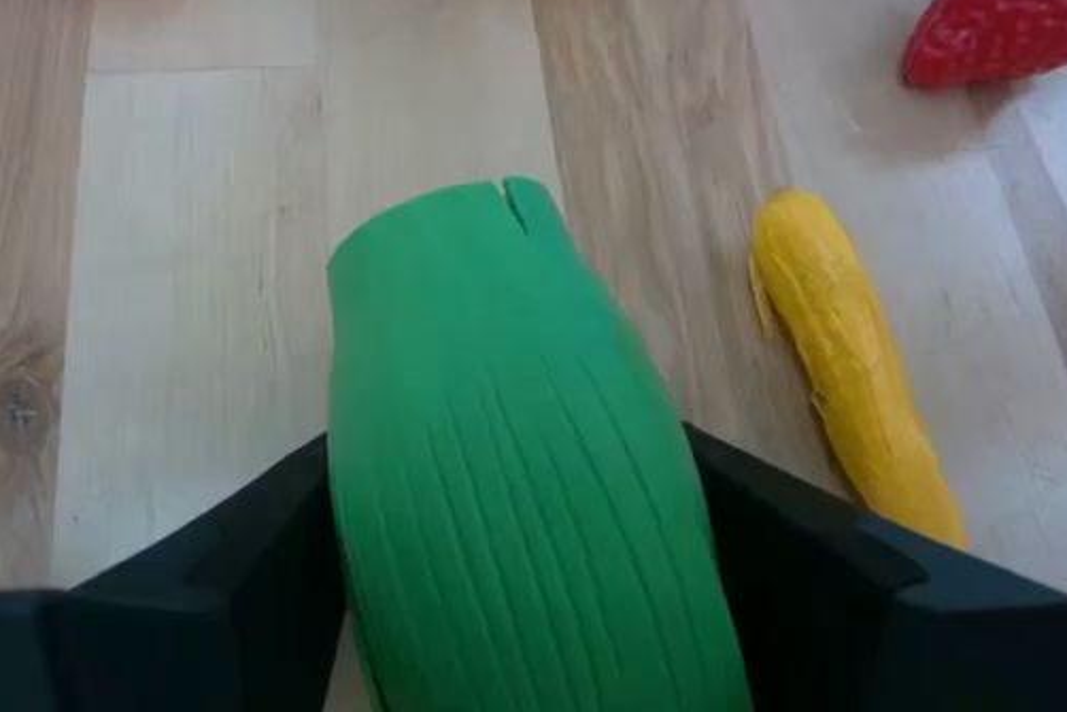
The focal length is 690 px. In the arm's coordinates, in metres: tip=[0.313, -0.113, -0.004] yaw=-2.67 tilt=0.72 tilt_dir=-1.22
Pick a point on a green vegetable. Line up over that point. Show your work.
Green vegetable: pixel (526, 477)
Where the gripper would land: (508, 457)
Gap right in the image ≈ -0.006 m, ignoring height (the point only appears right of the landing spot because of the viewpoint)
Gap up in the image ≈ -0.009 m
Image right, in the arm's axes = (cos(yaw), sin(yaw)) = (cos(-2.67), sin(-2.67)) = (-0.891, -0.454)
Image up, in the arm's axes = (-sin(yaw), cos(yaw)) = (0.454, -0.891)
Move = gap right · image right + gap up · image up = -0.006 · (-0.891, -0.454) + (-0.009) · (0.454, -0.891) = (0.001, 0.011) m
New position = tip + move = (0.313, -0.113) + (0.001, 0.011) = (0.314, -0.102) m
Length of the move = √(0.001² + 0.011²) = 0.011 m
Lined up to begin with (within 0.02 m)? 0.011 < 0.02, so yes
